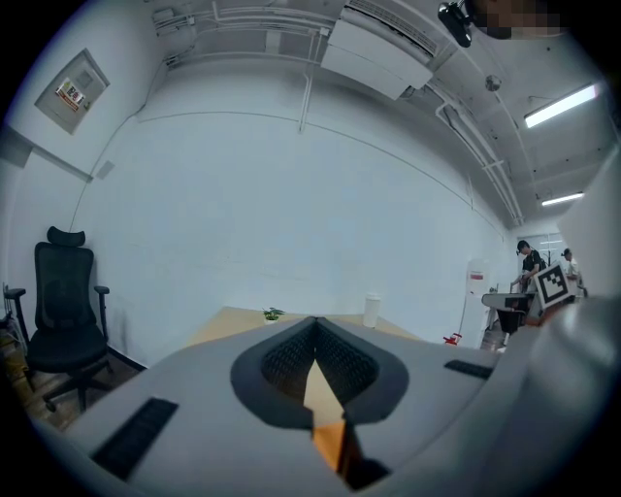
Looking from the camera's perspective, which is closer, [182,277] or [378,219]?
[182,277]

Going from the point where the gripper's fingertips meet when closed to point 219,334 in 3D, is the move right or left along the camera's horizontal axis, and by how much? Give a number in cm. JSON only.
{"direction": "left", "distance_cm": 36.4}

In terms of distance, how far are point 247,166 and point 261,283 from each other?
0.748m

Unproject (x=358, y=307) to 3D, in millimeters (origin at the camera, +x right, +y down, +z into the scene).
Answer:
(314, 418, 956)

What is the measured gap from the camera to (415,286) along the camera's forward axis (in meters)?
1.111

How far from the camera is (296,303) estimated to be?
0.854m

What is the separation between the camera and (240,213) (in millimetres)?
807

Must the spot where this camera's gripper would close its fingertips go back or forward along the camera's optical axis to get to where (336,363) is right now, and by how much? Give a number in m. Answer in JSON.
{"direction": "back", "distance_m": 0.027}

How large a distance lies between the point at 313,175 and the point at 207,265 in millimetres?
883

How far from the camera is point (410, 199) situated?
116.4 centimetres

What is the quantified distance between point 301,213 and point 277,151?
47.1 cm

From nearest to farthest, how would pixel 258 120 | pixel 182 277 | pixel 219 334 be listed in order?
pixel 219 334
pixel 182 277
pixel 258 120

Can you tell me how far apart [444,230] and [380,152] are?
42.68 inches

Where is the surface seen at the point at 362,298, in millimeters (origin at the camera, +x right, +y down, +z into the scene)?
(343, 358, 967)

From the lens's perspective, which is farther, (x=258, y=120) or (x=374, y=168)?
(x=374, y=168)

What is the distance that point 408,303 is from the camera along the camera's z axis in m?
1.081

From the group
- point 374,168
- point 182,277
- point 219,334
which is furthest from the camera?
point 374,168

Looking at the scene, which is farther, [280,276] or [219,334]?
[280,276]

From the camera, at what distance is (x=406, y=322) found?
1.064m

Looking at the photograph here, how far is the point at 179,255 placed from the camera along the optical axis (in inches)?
27.29

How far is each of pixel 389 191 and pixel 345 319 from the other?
1.042 metres

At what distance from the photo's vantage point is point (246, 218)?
81.5 cm

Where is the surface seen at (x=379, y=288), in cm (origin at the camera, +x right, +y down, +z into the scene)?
(49.1, 30.7, 101.0)

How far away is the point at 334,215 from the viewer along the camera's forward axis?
954 millimetres

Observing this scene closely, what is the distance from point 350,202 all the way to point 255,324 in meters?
0.944

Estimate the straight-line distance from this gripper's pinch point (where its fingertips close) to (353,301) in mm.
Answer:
936

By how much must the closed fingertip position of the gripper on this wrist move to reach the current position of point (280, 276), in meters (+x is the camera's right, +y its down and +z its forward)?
(-0.200, 0.117, 0.734)
